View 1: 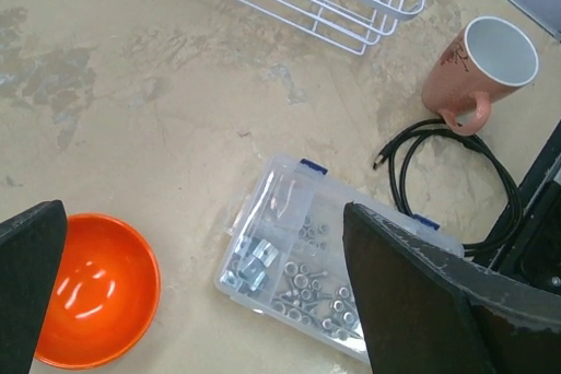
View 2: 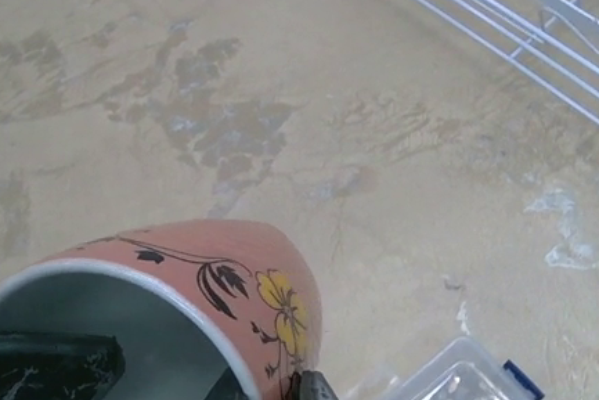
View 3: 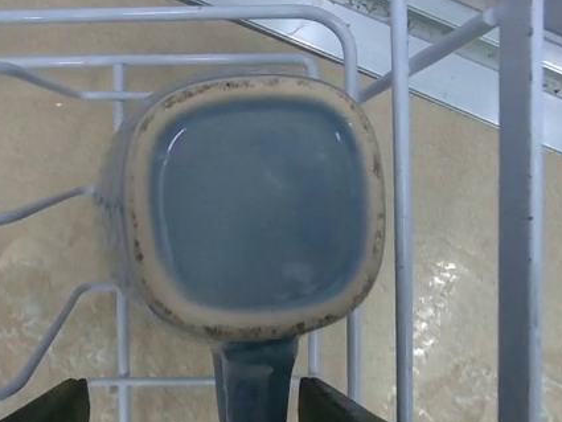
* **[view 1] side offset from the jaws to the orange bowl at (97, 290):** 0.096 m left
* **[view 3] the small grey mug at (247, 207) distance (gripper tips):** 0.064 m
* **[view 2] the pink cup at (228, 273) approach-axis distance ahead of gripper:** 0.015 m
